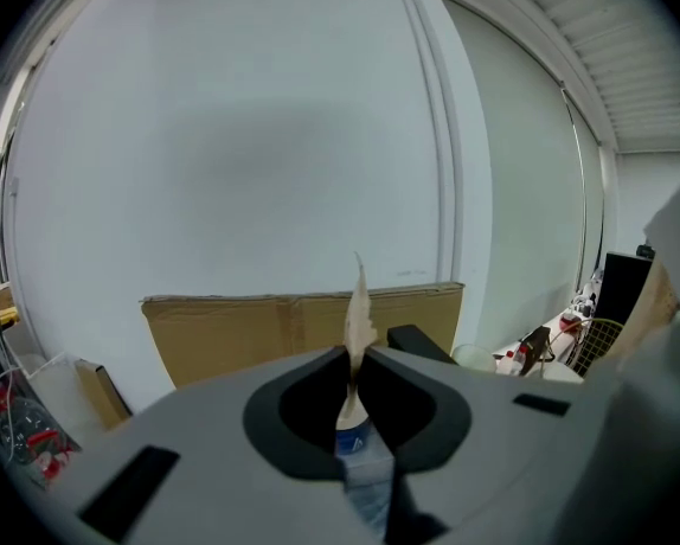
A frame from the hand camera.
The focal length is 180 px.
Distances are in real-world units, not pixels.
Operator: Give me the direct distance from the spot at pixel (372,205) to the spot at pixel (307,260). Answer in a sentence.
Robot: That's roughly 14.0 cm.
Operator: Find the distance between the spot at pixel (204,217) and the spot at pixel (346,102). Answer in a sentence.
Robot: The distance is about 30.8 cm.
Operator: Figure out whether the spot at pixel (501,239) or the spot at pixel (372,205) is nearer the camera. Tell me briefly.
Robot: the spot at pixel (372,205)
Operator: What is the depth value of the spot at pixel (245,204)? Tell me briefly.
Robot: 25.0 cm.
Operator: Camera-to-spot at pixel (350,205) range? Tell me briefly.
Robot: About 27.4 cm from the camera.
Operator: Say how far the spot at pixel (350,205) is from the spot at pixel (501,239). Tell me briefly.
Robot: Looks like 63.9 cm.
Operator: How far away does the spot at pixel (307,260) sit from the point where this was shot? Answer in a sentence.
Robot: I'd estimate 28.3 cm.
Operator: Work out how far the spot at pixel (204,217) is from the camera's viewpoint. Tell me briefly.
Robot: Maybe 24.4 cm.
